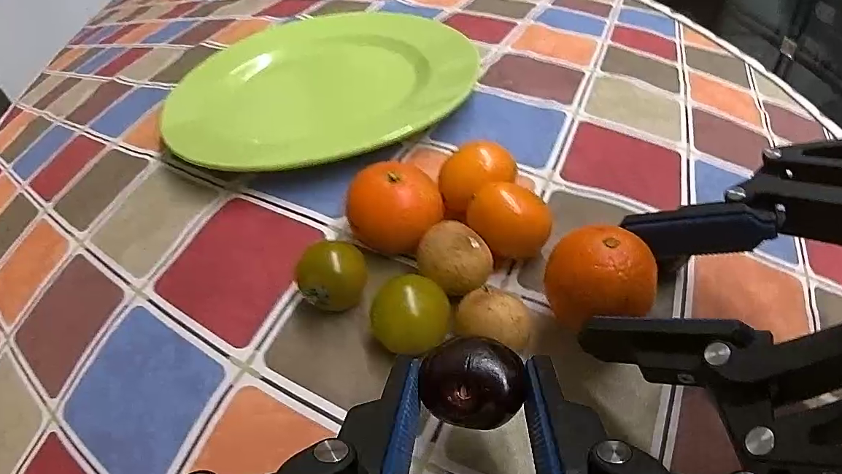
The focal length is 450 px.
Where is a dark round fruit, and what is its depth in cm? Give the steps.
Location: (470, 378)
Opposite edges: (467, 427), (477, 338)
Size in the image = sqrt((477 - 467)^2 + (427 - 338)^2) = 90 px
Physical size ≈ 2.5 cm
Depth = focal length * physical size / size in the image = 450 * 2.5 / 90 = 12.5 cm
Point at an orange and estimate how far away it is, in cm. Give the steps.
Location: (600, 269)
Opposite edges: (543, 286), (655, 262)
Size in the image = sqrt((655 - 543)^2 + (286 - 262)^2) = 115 px
Physical size ≈ 4.1 cm
Depth = focal length * physical size / size in the image = 450 * 4.1 / 115 = 16.0 cm
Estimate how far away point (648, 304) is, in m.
0.153
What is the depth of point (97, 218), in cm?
20.2
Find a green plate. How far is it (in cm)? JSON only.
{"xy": [328, 88], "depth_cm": 28.2}
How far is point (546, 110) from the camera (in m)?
0.278
